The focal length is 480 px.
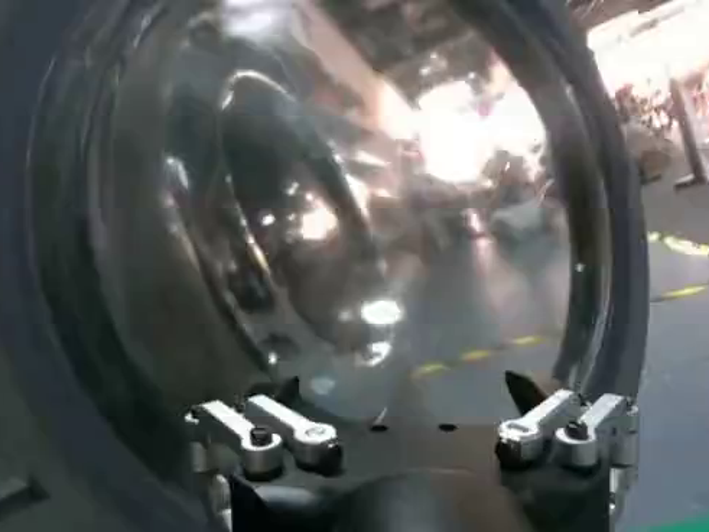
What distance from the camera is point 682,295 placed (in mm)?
1337

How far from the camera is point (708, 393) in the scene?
81.8cm

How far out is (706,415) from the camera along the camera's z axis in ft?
2.50

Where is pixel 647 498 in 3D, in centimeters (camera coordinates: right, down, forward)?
(41.1, 32.5, 64.1)

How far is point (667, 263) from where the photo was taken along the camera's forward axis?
173.0 cm

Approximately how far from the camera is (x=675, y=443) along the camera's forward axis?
0.73 meters

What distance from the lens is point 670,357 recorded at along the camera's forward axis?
99.8 centimetres

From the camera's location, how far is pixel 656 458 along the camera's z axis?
0.71 meters

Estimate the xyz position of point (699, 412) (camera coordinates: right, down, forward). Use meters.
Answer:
(0.591, 0.251, 0.777)

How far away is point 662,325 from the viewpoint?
3.896ft

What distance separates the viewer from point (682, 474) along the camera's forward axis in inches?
25.85
